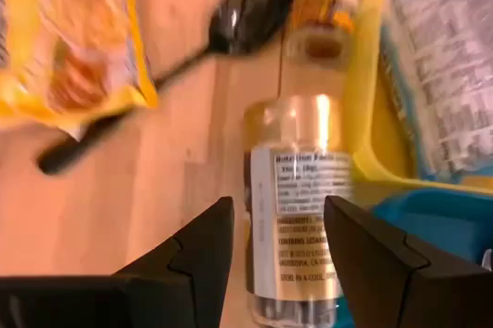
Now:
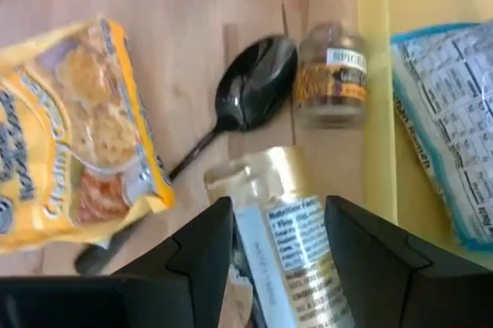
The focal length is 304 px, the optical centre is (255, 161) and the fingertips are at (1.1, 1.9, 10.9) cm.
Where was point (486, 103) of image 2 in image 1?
[459, 43]
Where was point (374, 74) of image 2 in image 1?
[364, 14]
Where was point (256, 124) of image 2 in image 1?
[247, 47]
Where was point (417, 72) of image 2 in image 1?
[404, 13]
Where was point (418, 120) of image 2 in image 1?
[398, 61]
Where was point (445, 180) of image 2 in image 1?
[414, 119]
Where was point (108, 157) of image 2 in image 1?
[95, 41]
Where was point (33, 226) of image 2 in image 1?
[1, 97]
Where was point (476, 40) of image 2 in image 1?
out of view
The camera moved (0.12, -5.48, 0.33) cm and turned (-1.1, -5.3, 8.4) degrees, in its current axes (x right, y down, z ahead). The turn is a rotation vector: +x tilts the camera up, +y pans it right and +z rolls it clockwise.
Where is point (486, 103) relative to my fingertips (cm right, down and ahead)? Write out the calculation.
Same point in image 1: (459, 43)
Lens distortion: small
With the camera's turn undone = (459, 43) rotated by (1.1, 5.3, -8.4) degrees = (483, -5)
Disparity in y = -5 - 103 = -108 px
Pixels from centre = -5 - 161 = -166 px
Depth = (focal length * move down - pixels from centre * move ahead) / disparity = (304 * (-5.48) - (-166) * 0.33) / (-108) = (-1665.92 - (-54.78)) / (-108) = -1611.14 / (-108) = 14.9 cm
Right of the camera = (x - centre x) * depth / focal length = (486 - 255) * 14.9 / 304 = 11.3 cm
Down from the camera = (y - centre y) * depth / focal length = (103 - 161) * 14.9 / 304 = -2.8 cm
Offset = (right, down, depth) - fingertips = (11.3, -2.8, 14.9) - (1.1, 1.9, 10.9) = (10.2, -4.7, 4.0) cm
Is that point where the fingertips would close? no
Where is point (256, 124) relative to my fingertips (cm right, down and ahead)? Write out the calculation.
Same point in image 1: (247, 47)
Lens distortion: small
With the camera's turn undone = (247, 47) rotated by (1.1, 5.3, -8.4) degrees = (258, 41)
Disparity in y = 41 - 124 = -83 px
Pixels from centre = 41 - 161 = -120 px
Depth = (focal length * move down - pixels from centre * move ahead) / disparity = (304 * (-5.48) - (-120) * 0.33) / (-83) = (-1665.92 - (-39.6)) / (-83) = -1626.32 / (-83) = 19.6 cm
Right of the camera = (x - centre x) * depth / focal length = (256 - 255) * 19.6 / 304 = 0.1 cm
Down from the camera = (y - centre y) * depth / focal length = (124 - 161) * 19.6 / 304 = -2.4 cm
Offset = (right, down, depth) - fingertips = (0.1, -2.4, 19.6) - (1.1, 1.9, 10.9) = (-1.0, -4.3, 8.7) cm
Is that point where the fingertips would close? no
